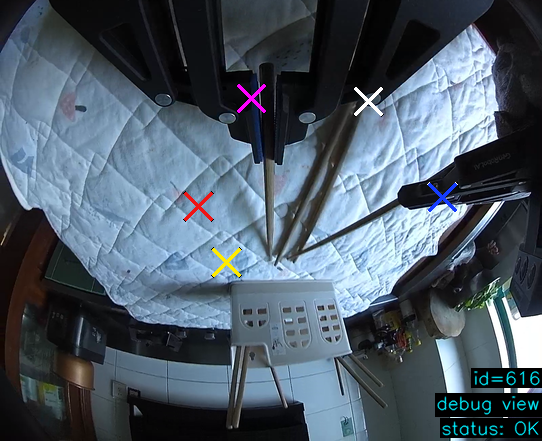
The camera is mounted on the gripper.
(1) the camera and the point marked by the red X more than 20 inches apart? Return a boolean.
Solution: false
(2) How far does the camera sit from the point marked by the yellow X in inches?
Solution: approximately 11.1 inches
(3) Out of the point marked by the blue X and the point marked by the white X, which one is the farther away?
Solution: the point marked by the blue X
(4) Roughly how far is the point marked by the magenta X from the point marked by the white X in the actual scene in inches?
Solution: approximately 1.8 inches
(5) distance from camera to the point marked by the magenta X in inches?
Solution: approximately 2.8 inches
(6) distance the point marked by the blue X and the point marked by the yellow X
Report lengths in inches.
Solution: approximately 10.4 inches
